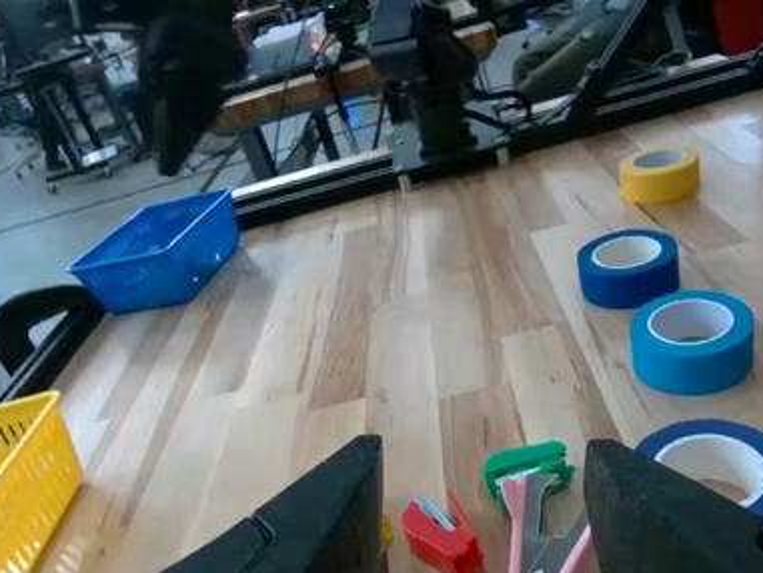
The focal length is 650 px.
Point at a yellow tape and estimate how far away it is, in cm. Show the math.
Position in the image: (657, 171)
Edges: (619, 176), (697, 176)
Apparent size = 697 - 619 = 78 px
True size ≈ 5.9 cm
Depth = focal length · true size / apparent size = 650 · 5.9 / 78 = 49.2 cm
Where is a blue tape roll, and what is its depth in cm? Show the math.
Position in the image: (715, 449)
Edges: (719, 480), (748, 427)
Apparent size = √((748 - 719)² + (480 - 427)²) = 60 px
True size ≈ 2.5 cm
Depth = focal length · true size / apparent size = 650 · 2.5 / 60 = 27.1 cm
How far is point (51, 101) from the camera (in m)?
4.525
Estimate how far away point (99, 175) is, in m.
4.931
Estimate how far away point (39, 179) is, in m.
5.304
